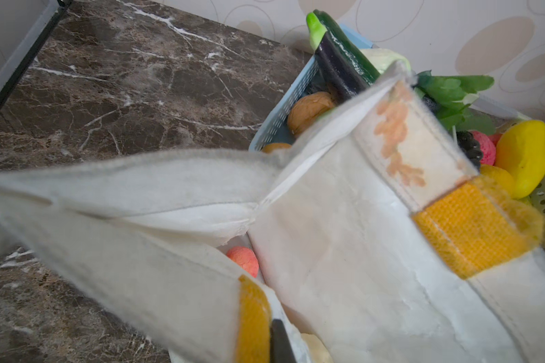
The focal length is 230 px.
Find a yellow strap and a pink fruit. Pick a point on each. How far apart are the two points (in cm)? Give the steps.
Yellow strap: at (478, 227), depth ≈ 10.1 cm
Pink fruit: at (478, 137), depth ≈ 37.3 cm
Offset in the image plane ≈ 29.0 cm
Depth offset = 37.3 − 10.1 = 27.2 cm
Straight-line distance = √(offset in the image plane² + depth offset²) = √(29.0² + 27.2²) = 39.8 cm
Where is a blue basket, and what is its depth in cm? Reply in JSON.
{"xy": [277, 114], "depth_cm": 27.9}
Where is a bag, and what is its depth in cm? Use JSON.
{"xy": [359, 208], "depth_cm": 12.9}
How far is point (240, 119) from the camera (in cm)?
35.6
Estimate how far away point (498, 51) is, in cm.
43.3
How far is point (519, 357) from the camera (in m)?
0.12
